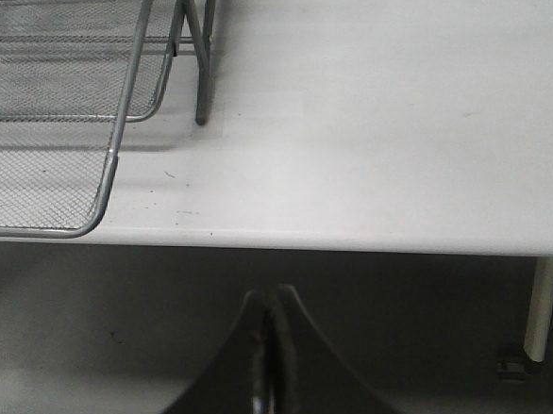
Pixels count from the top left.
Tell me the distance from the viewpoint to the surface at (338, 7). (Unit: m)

0.488

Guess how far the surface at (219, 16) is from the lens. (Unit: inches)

19.4

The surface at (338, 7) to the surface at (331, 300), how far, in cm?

65.4

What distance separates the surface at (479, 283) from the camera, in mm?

1001

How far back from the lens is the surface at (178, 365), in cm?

105.2

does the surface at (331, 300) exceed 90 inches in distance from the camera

No.

